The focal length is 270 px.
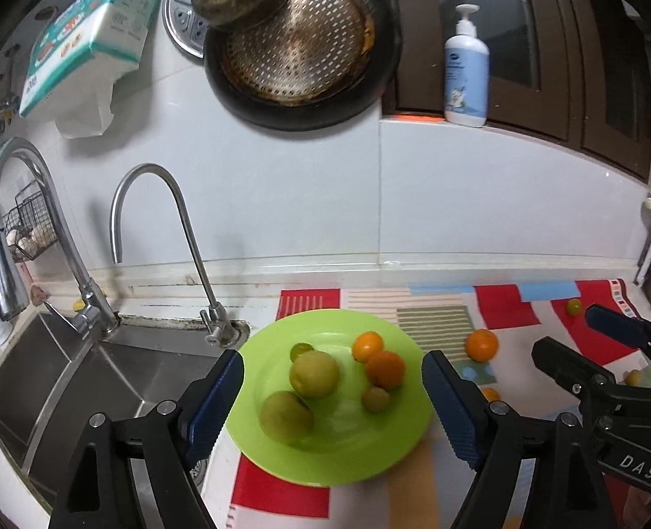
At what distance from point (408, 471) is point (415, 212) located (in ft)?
1.009

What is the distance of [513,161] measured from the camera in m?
0.289

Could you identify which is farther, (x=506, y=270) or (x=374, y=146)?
(x=506, y=270)

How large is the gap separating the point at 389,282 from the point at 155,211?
15.02 inches

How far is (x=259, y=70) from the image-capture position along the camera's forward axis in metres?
0.224

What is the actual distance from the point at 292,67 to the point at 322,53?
33mm

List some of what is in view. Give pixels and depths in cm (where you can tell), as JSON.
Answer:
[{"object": "steel sink", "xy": [72, 378]}, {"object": "soap bottle", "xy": [466, 71], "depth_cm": 24.2}, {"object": "small green fruit", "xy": [302, 349]}, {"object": "pan", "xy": [301, 53], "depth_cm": 21.3}, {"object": "small brownish fruit", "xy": [376, 398], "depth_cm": 22.5}, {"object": "tissue pack", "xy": [81, 45]}]

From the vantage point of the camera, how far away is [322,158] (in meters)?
0.317

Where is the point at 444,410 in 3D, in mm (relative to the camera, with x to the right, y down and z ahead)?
(43, 53, 81)

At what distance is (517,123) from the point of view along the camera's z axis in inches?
12.31

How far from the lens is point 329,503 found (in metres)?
0.158

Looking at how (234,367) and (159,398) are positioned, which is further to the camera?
(159,398)

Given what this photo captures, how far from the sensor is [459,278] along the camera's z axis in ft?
1.228

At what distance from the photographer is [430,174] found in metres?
0.316

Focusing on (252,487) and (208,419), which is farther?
(252,487)

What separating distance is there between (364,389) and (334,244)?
204 mm

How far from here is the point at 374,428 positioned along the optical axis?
8.51 inches

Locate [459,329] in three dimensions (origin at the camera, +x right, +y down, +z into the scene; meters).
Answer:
(0.177, 0.084, 0.318)
